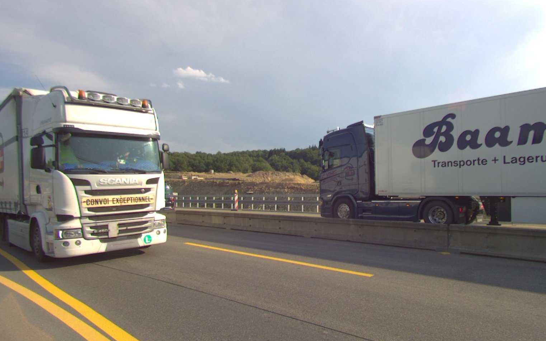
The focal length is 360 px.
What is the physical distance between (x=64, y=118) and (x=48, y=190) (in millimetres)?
1462

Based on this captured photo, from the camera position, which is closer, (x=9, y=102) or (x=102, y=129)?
(x=102, y=129)

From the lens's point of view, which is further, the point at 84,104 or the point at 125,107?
the point at 125,107

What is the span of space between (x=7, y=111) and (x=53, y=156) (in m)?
3.48

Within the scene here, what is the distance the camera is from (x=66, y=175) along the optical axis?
25.0 feet

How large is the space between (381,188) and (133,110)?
340 inches

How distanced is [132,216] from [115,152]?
199 centimetres

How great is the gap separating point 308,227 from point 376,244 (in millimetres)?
2257

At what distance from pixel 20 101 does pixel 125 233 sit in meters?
4.56

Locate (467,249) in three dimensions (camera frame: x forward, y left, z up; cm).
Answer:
(721, -403, -159)

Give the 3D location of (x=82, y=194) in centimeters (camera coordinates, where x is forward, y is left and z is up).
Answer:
(769, 399, -50)

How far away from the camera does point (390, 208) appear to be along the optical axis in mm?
12641

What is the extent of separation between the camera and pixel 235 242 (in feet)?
33.0

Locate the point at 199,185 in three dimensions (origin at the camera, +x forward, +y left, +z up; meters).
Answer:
(49.48, 10.03, -2.00)

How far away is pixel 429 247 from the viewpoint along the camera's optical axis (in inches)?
306

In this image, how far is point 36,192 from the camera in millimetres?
8012

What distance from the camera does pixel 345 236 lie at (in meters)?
9.52

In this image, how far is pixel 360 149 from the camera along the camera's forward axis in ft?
45.2

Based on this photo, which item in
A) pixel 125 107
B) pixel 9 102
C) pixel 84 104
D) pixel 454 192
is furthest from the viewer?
pixel 454 192

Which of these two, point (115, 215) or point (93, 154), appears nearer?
point (115, 215)

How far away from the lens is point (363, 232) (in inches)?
360

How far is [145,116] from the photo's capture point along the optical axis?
8914 millimetres

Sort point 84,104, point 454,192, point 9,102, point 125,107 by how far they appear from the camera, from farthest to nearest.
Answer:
point 454,192 > point 9,102 > point 125,107 > point 84,104
